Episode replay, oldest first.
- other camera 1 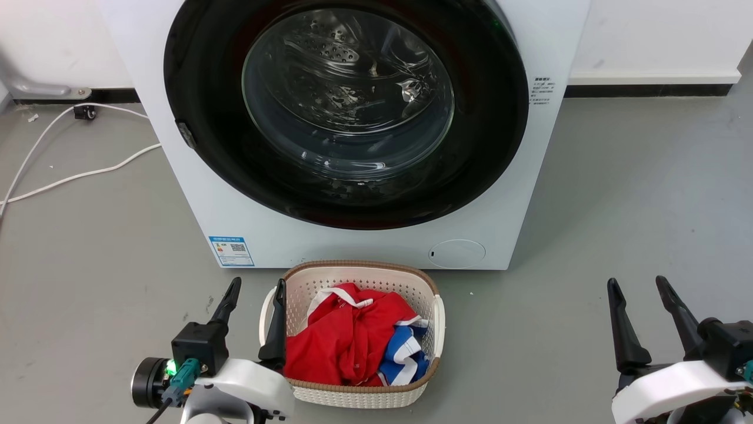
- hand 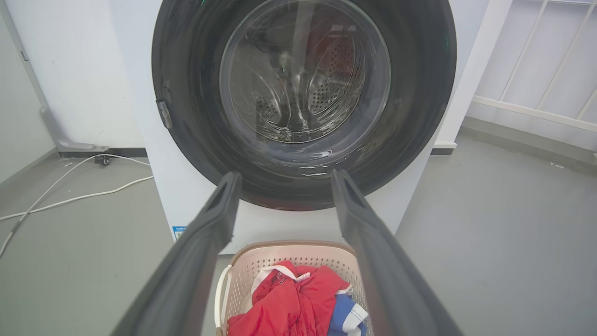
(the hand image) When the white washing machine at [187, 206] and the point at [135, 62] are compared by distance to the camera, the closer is the point at [135, 62].
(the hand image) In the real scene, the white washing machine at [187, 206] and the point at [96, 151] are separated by 82.3cm, point to point.
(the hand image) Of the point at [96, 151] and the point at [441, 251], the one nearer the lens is the point at [441, 251].
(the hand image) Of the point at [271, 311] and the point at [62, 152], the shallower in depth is the point at [271, 311].
